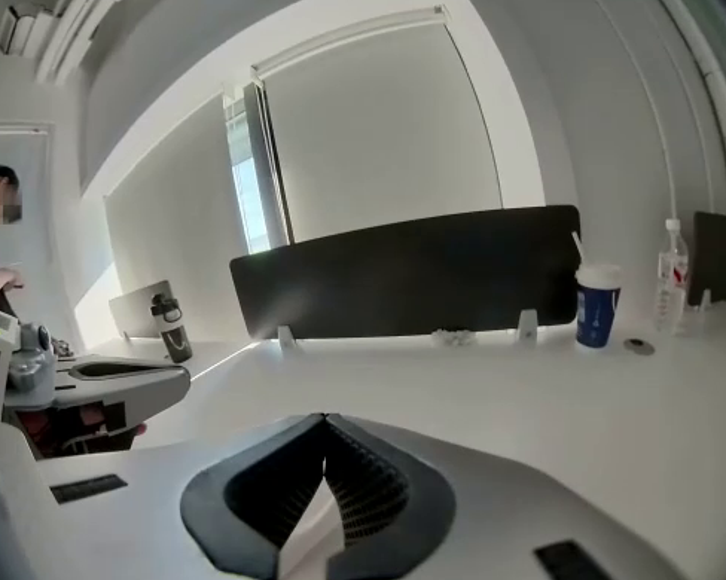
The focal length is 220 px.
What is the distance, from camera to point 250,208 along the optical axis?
2.397 feet

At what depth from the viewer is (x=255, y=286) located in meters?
0.515

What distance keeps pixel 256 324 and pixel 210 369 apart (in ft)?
0.549

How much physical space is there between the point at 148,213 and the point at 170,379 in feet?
4.001

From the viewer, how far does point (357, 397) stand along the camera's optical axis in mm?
336

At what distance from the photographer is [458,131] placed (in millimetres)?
562

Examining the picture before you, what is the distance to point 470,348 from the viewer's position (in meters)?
0.416

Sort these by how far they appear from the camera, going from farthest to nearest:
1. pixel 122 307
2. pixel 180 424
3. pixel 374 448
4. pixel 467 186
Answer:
pixel 122 307, pixel 467 186, pixel 180 424, pixel 374 448

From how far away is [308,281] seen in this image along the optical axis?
1.580 feet

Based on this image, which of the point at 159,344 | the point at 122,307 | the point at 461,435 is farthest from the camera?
the point at 122,307

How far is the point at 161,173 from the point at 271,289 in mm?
906

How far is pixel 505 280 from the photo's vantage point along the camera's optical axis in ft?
1.295

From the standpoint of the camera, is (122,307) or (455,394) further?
(122,307)

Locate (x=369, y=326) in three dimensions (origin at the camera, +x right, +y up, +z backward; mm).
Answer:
(15, -78, -482)

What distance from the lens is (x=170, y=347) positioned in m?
0.482

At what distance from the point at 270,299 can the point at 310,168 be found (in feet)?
1.481

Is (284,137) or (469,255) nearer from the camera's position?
(469,255)

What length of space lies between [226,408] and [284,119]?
861 mm

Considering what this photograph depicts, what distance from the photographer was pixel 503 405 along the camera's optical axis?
26.8 cm

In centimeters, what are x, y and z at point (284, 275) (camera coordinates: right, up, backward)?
(-17.7, 3.3, -48.9)

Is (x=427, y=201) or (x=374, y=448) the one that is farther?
(x=427, y=201)

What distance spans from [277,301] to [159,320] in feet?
1.122

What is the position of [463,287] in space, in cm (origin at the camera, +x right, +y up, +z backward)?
(19.0, 0.5, -41.7)
